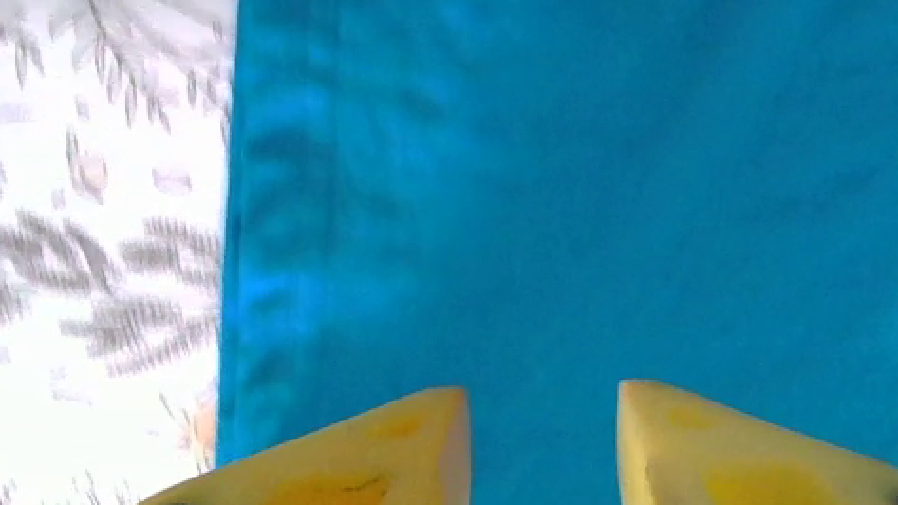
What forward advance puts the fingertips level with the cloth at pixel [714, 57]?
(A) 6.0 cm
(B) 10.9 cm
(B)
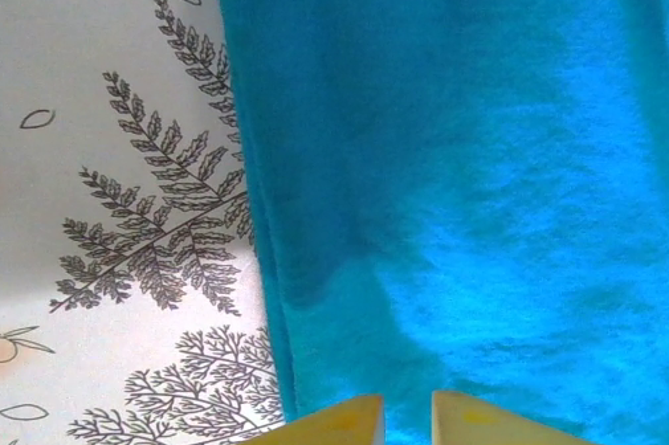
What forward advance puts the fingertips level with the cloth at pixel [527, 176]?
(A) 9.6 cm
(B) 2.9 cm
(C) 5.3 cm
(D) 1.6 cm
(C)
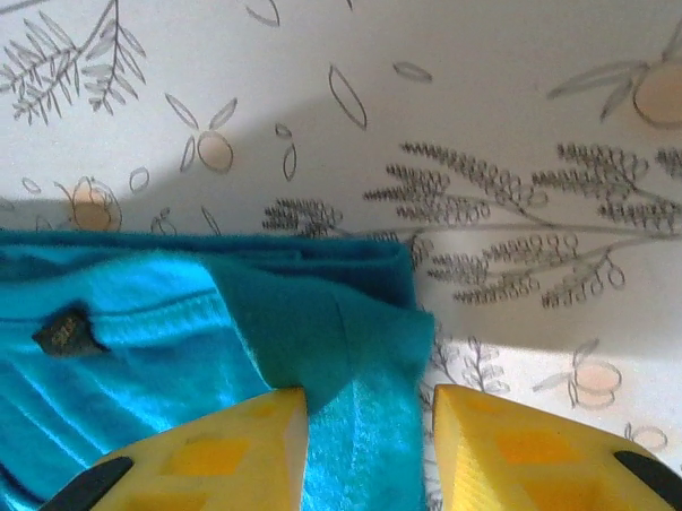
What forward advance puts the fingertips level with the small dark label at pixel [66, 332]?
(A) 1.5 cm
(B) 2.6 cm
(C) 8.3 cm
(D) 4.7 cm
(B)
